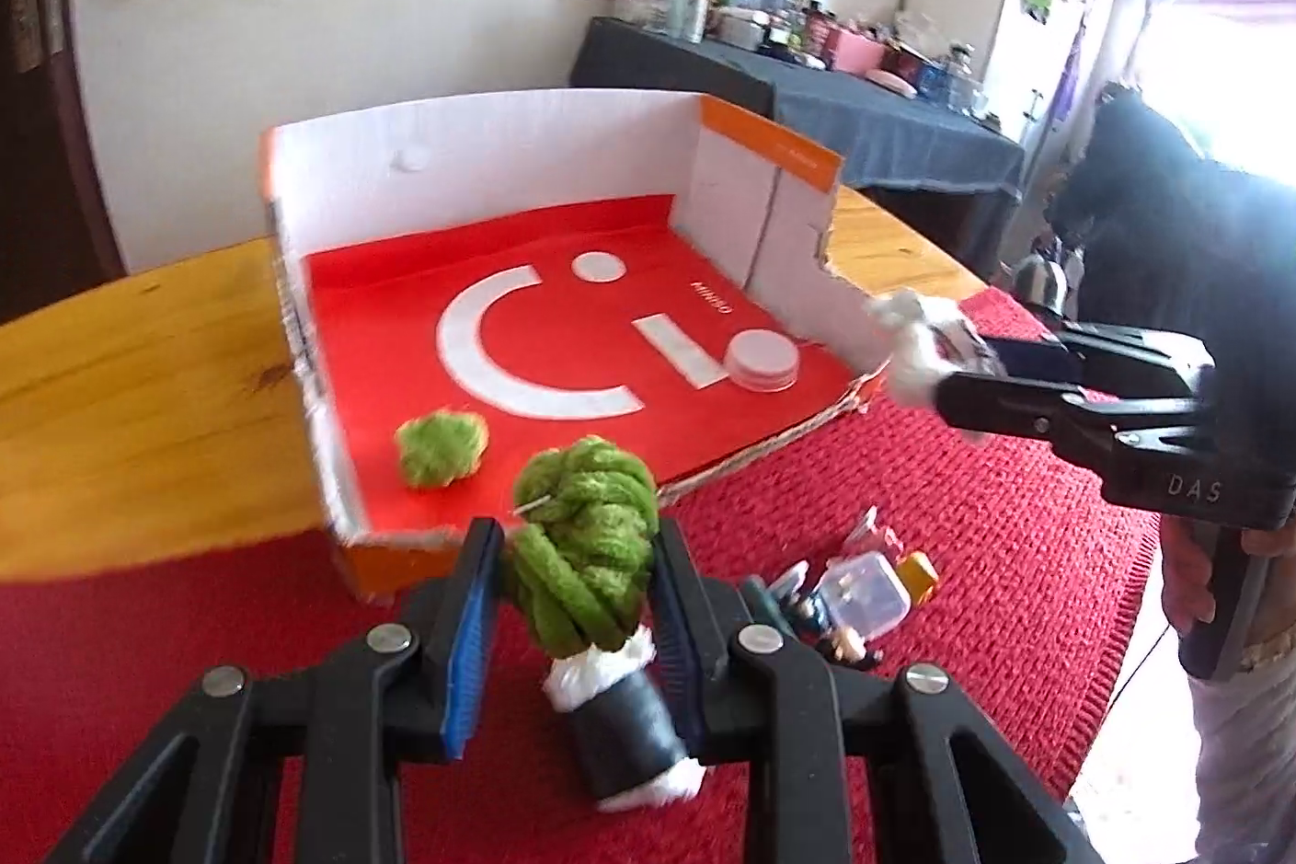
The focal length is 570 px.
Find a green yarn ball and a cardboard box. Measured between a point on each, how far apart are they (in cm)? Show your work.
Green yarn ball: at (441, 448), depth ≈ 21.0 cm
Cardboard box: at (554, 265), depth ≈ 36.4 cm
Offset across the image ≈ 10.9 cm
Depth offset = 36.4 - 21.0 = 15.4 cm
Total distance = √(offset across the image² + depth offset²) = √(10.9² + 15.4²) = 18.9 cm
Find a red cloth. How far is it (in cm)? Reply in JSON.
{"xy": [508, 825], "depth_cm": 13.3}
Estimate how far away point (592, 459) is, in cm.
12.2
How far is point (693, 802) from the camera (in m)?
0.143
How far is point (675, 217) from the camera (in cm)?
41.3
